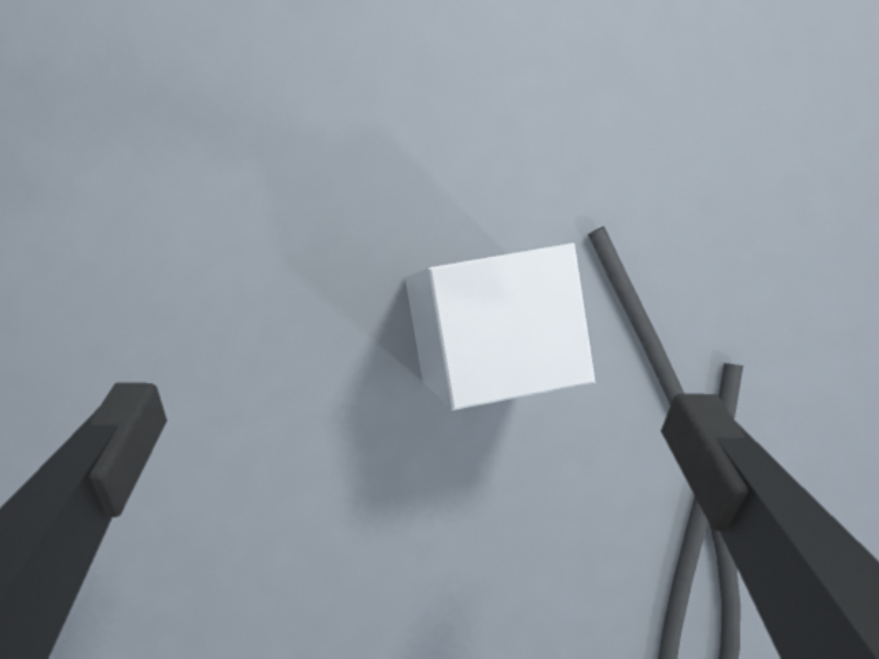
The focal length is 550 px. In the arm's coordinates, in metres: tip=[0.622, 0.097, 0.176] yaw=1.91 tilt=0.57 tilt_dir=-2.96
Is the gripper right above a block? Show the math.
Block: pixel (501, 327)
Spot straight below the gripper: (382, 363)
Offset right in the image ≈ 0.027 m
Offset up in the image ≈ 0.015 m
Image right, in the arm's axes = (cos(yaw), sin(yaw)) = (cos(1.91), sin(1.91)) = (-0.333, 0.943)
Image up, in the arm's axes = (-sin(yaw), cos(yaw)) = (-0.943, -0.333)
Move = offset right × image right + offset up × image up = 0.027 × (-0.333, 0.943) + 0.015 × (-0.943, -0.333) = (-0.023, 0.020) m
Target = tip + move = (0.622, 0.097) + (-0.023, 0.020) = (0.599, 0.117) m
Distance to move = √((-0.023)² + 0.020²) = 0.030 m
Lined up (within 0.02 m)? 0.030 ≥ 0.02, so no
